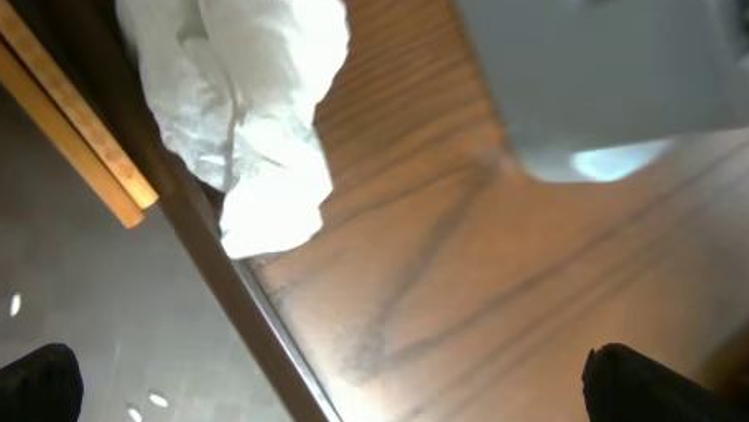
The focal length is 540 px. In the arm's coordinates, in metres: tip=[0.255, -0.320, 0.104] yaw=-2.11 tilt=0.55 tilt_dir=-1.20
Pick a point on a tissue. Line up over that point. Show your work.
Tissue: at (231, 18)
Spot straight below the gripper: (231, 267)
Gap right in the picture ≈ -0.005 m
Gap up in the picture ≈ 0.082 m
Picture right, in the arm's axes = (cos(yaw), sin(yaw)) = (cos(-2.11), sin(-2.11)) = (-0.513, -0.858)
Picture up, in the arm's axes = (-sin(yaw), cos(yaw)) = (0.858, -0.513)
Move = gap right × picture right + gap up × picture up = -0.005 × (-0.513, -0.858) + 0.082 × (0.858, -0.513) = (0.073, -0.038) m
New position = tip + move = (0.255, -0.320) + (0.073, -0.038) = (0.328, -0.358) m
Length of the move = √(0.073² + (-0.038)²) = 0.082 m
Lined up already (within 0.02 m)? 0.082 ≥ 0.02, so no
